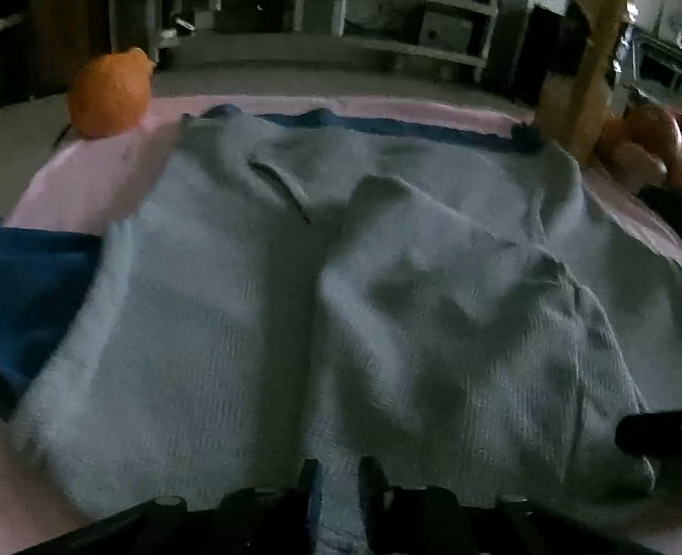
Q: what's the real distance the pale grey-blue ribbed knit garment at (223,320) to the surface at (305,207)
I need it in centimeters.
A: 13 centimeters.
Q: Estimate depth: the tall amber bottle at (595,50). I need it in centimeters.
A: 42 centimeters.
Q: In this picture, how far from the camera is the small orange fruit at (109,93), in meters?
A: 0.40 meters.
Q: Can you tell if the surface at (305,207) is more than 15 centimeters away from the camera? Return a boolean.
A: True
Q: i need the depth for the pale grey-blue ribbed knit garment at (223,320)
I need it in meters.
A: 0.24 meters.
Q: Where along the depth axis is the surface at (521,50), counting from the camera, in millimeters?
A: 2093 millimeters.
